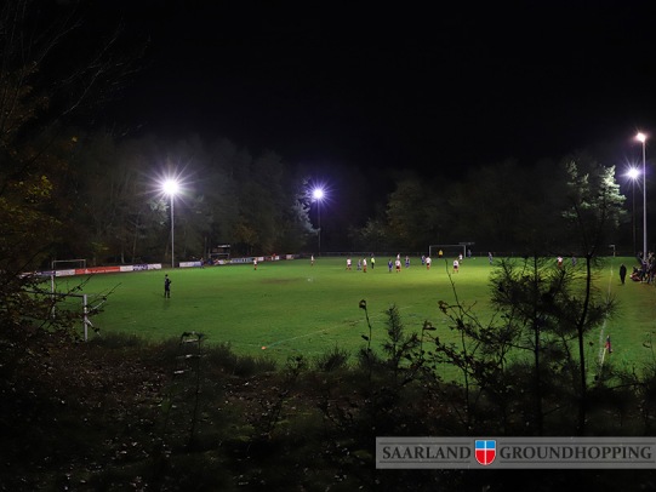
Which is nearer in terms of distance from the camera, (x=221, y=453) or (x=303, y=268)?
(x=221, y=453)

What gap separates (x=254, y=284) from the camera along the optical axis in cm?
4113

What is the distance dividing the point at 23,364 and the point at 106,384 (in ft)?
7.15

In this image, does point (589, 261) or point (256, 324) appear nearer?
point (589, 261)

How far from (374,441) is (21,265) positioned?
5583 mm

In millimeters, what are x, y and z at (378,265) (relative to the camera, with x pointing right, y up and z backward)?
(6177, -2434, -65478)

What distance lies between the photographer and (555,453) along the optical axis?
16.0 ft

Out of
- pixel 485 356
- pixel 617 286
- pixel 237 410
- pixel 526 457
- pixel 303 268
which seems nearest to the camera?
pixel 526 457

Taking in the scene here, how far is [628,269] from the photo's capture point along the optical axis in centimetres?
4830

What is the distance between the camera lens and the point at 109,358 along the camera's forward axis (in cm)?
1196

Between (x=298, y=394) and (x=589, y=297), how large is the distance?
531 centimetres

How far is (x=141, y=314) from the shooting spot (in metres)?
25.3

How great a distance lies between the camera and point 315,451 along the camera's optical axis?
6.02 meters

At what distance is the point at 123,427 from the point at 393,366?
12.6 feet

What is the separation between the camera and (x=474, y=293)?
31.9 metres

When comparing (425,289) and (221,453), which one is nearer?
(221,453)

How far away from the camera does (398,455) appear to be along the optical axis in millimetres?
5103

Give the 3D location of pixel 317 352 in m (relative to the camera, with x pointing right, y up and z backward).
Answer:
(-0.33, -3.19, -16.15)

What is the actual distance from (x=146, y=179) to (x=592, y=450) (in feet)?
229

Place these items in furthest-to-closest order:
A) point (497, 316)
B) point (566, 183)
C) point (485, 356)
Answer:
point (566, 183) > point (497, 316) > point (485, 356)

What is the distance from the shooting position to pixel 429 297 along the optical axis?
30.3m

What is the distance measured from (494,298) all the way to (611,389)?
1.34 m

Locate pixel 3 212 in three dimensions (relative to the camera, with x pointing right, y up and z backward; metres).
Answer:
(-4.83, 0.50, -7.88)
